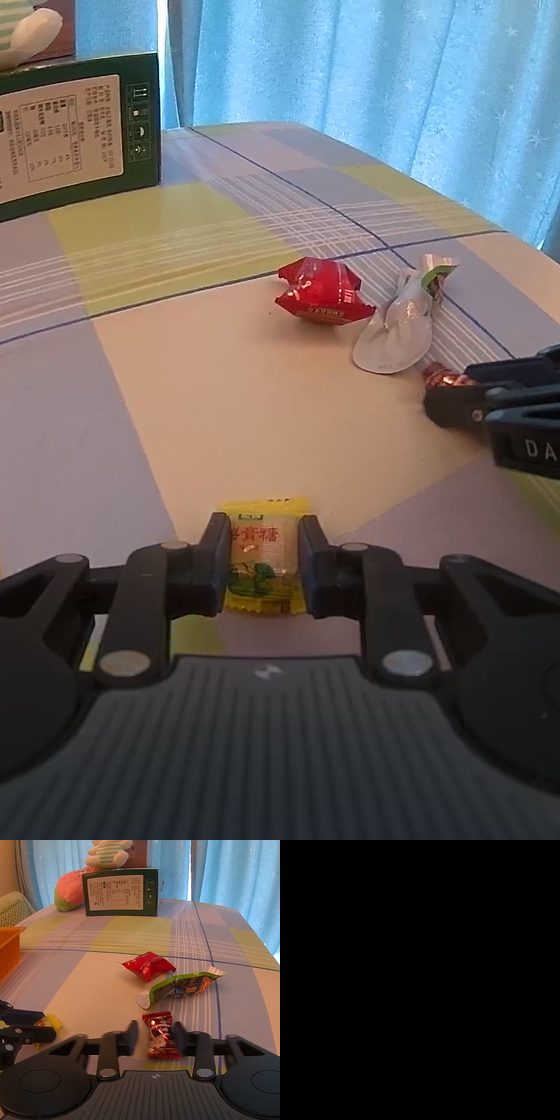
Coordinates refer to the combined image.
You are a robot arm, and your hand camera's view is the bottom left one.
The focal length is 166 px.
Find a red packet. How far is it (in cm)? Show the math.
Position in the image: (148, 967)
Edges: (143, 953), (153, 979)
Size in the image = sqrt((153 - 143)^2 + (979 - 953)^2) = 28 px
Physical size ≈ 3.6 cm
Depth = focal length * physical size / size in the image = 166 * 3.6 / 28 = 21.3 cm
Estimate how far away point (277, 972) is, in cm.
25.5
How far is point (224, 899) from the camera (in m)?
0.580
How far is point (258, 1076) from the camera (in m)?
0.049
